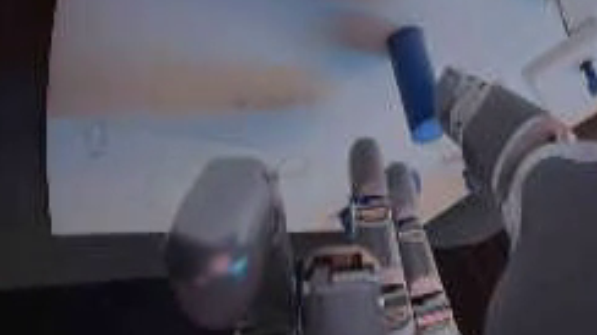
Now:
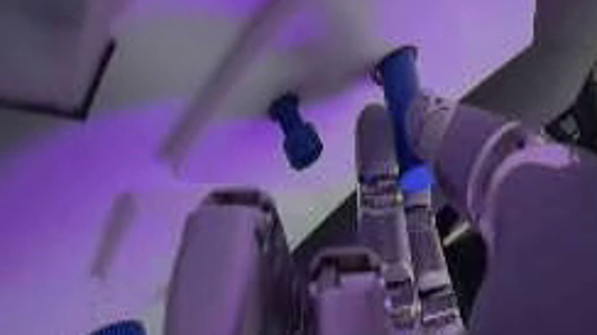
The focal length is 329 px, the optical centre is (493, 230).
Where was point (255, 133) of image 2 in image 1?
[564, 73]
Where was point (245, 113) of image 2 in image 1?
[569, 62]
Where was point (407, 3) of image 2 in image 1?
out of view
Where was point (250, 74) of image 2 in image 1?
[584, 44]
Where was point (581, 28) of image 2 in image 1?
out of view
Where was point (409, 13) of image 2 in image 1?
out of view
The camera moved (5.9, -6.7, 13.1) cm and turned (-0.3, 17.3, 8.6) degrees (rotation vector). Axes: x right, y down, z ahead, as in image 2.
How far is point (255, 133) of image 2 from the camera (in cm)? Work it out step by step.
Same point in image 1: (564, 73)
Lens distortion: too large to triangulate
Depth by eye ≈ 10.5 cm
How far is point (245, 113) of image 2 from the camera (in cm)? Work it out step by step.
Same point in image 1: (569, 62)
Lens distortion: too large to triangulate
Depth by eye ≈ 9.4 cm
